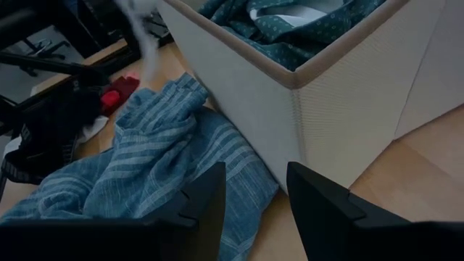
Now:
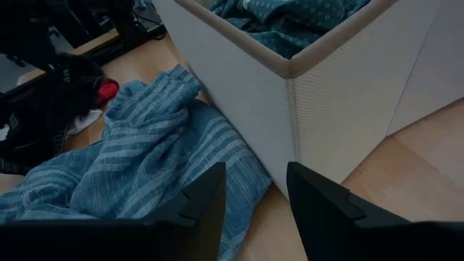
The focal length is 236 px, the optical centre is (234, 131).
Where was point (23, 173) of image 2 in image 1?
[34, 182]
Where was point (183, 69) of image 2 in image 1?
[190, 78]
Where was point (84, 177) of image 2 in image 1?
[96, 184]
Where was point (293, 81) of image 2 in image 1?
[298, 91]
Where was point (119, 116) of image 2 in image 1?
[129, 124]
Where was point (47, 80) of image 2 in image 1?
[58, 90]
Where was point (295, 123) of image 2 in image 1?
[300, 131]
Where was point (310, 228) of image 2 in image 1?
on the gripper
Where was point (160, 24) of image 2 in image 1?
[167, 33]
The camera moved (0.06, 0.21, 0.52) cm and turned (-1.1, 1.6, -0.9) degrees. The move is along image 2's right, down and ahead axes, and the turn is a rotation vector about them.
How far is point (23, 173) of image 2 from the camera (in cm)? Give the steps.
Match in image 1: (34, 182)
Lens distortion: small
Without the rotation = (34, 182) rotated by (1.1, -1.6, 0.9) degrees = (22, 175)
Shift in y = 175 - 173 = 2 px, too small to triangulate
Estimated depth ~ 39.0 cm
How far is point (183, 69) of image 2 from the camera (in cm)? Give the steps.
Match in image 1: (190, 78)
Lens distortion: small
Without the rotation = (190, 78) rotated by (1.1, -1.6, 0.9) degrees = (184, 72)
Shift in y = 72 - 69 = 3 px, too small to triangulate
Estimated depth ~ 33.0 cm
